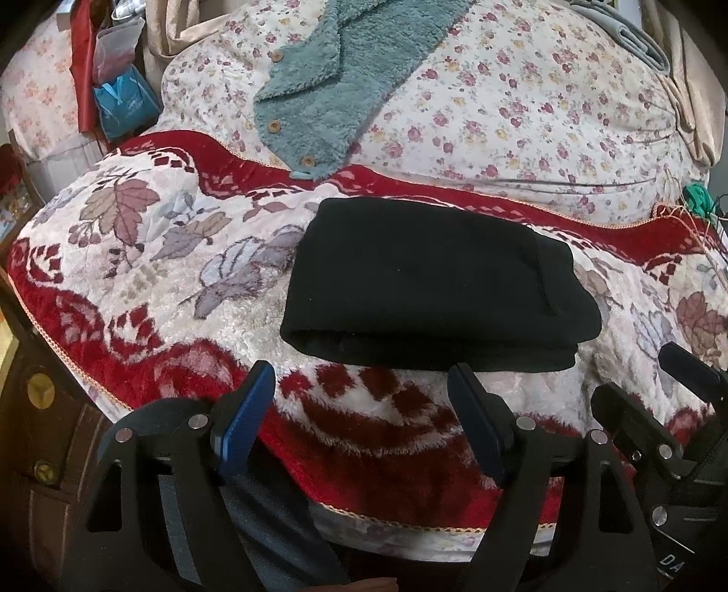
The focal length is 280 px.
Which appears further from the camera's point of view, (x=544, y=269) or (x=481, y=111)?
(x=481, y=111)

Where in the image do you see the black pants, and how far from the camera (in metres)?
(432, 282), 0.194 metres

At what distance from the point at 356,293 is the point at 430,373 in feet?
0.282

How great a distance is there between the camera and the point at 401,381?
20.0 centimetres

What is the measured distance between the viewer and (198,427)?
0.227ft

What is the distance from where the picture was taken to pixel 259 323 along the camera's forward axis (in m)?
0.211

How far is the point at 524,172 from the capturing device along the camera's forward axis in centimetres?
43.1

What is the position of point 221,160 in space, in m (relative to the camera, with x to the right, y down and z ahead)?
(-0.293, -0.290, 0.490)

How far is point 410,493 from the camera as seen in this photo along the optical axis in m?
0.151

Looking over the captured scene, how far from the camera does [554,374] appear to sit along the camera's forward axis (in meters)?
0.197

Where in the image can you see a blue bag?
(123, 104)

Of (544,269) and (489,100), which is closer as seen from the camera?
(544,269)

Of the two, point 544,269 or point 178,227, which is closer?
point 544,269

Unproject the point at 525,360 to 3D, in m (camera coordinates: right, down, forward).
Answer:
(0.122, 0.046, 0.178)

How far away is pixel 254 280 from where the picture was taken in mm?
242

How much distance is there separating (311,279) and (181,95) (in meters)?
0.796

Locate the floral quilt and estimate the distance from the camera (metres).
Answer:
(523,114), 0.404 metres

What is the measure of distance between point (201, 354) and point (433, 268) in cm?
19.3

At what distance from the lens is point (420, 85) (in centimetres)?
42.6

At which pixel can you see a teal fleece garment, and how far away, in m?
(336, 77), 0.432 m

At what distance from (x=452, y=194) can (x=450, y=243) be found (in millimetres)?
282
